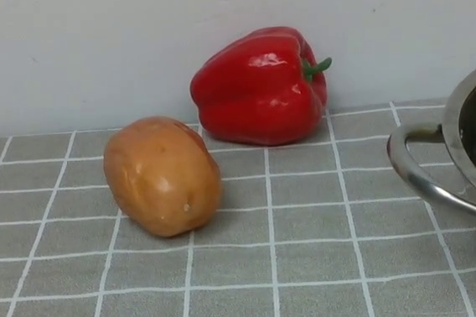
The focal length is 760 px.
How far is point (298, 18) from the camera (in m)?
0.52
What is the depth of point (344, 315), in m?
0.37
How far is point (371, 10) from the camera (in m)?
0.51
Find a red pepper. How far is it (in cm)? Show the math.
Position in the image: (259, 90)
Opposite edges: (192, 78), (326, 90)
Span in the image = sqrt((326 - 192)^2 + (90 - 78)^2) = 135 px
Physical span ≈ 9.0 cm
Distance from the camera = focal length * physical span / span in the image = 760 * 9.0 / 135 = 50.7 cm
